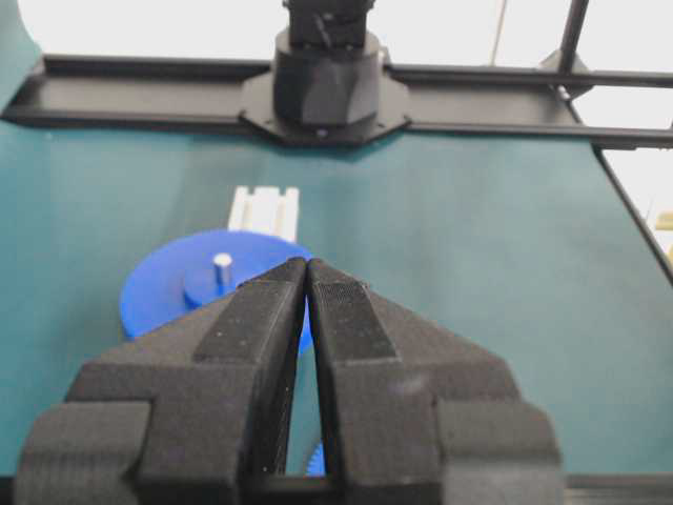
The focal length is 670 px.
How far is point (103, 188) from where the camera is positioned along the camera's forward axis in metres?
0.71

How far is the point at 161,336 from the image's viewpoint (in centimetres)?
10.8

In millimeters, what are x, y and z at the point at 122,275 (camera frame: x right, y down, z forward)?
(-174, 23, 575)

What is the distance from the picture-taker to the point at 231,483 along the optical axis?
0.08 meters

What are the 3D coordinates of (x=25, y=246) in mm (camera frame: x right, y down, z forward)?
(-274, -1, 611)

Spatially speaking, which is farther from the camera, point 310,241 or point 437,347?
point 310,241

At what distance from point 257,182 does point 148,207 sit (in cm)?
12.0

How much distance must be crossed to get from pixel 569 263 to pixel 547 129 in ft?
0.96

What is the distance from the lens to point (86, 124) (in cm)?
84.3

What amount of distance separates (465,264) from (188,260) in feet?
0.81

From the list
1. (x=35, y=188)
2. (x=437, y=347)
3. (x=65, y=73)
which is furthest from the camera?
(x=65, y=73)

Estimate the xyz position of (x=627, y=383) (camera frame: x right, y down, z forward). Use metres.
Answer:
(0.219, 0.098, 0.483)

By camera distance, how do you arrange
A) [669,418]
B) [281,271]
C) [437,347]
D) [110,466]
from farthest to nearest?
[669,418] → [281,271] → [437,347] → [110,466]

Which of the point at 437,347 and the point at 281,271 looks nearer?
the point at 437,347

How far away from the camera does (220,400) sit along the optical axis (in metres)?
0.09

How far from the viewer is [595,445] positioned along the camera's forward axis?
43.6 centimetres

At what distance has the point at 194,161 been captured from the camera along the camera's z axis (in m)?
0.77

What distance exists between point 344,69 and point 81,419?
2.384 feet

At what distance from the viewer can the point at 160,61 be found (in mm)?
995

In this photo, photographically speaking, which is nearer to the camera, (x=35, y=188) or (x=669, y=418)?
(x=669, y=418)

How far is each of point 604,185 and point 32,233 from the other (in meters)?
0.60

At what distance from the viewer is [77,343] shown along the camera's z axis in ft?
1.64

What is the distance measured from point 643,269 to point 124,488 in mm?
608
